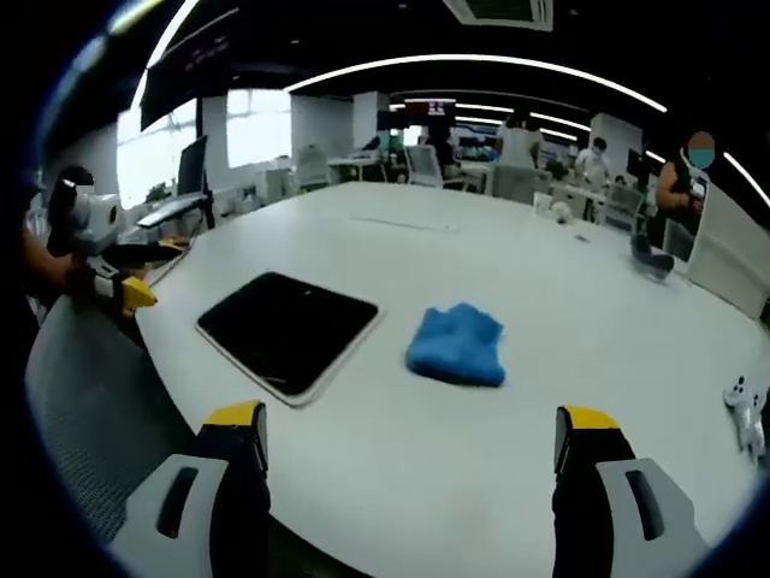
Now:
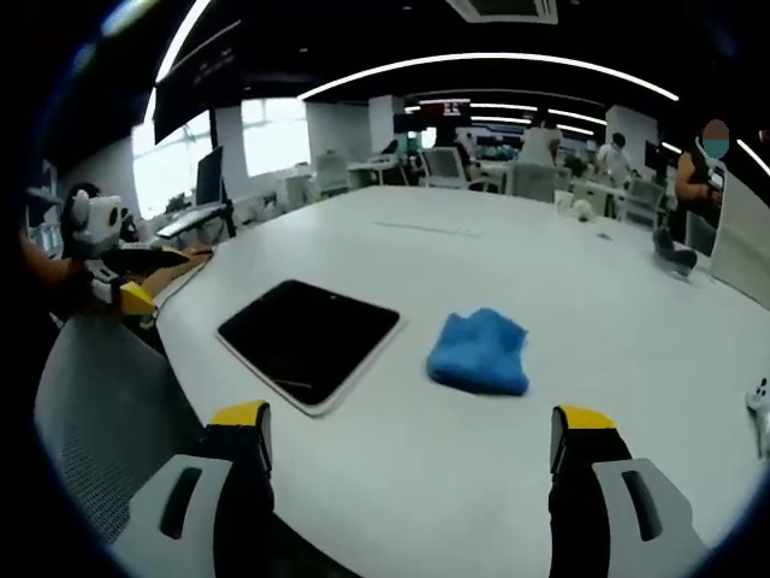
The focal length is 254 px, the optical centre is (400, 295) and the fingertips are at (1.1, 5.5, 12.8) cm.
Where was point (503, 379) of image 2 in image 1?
[481, 371]
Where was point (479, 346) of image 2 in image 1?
[457, 339]
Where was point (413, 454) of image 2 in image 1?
[394, 444]
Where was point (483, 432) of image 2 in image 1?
[463, 423]
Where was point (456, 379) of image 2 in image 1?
[435, 371]
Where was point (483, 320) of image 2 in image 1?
[461, 315]
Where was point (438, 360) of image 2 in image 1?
[417, 352]
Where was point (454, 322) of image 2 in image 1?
[432, 315]
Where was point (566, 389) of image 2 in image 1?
[544, 382]
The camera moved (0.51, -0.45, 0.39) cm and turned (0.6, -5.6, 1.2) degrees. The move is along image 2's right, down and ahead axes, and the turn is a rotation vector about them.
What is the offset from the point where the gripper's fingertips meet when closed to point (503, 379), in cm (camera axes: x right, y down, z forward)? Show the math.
Same point in image 1: (481, 371)
Lens distortion: small
Without the rotation = (481, 371) rotated by (-0.6, 5.6, -1.2) degrees = (511, 375)
Shift in x = 511 - 503 = 8 px, too small to triangulate
Depth by eye ~ 19.9 cm
Right of the camera ~ 9.0 cm
Down from the camera ~ 7.4 cm
Offset = (right, down, depth) - fingertips = (9.0, 7.4, 19.9) - (1.1, 5.5, 12.8) = (7.9, 1.9, 7.1) cm
Between the fingers? no
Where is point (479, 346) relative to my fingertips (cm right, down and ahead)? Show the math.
Same point in image 1: (457, 339)
Lens distortion: small
Without the rotation = (457, 339) rotated by (-0.6, 5.6, -1.2) degrees = (485, 341)
Shift in x = 485 - 479 = 6 px, too small to triangulate
Depth by eye ~ 22.9 cm
Right of the camera ~ 7.5 cm
Down from the camera ~ 4.8 cm
Offset = (right, down, depth) - fingertips = (7.5, 4.8, 22.9) - (1.1, 5.5, 12.8) = (6.4, -0.7, 10.1) cm
Between the fingers? no
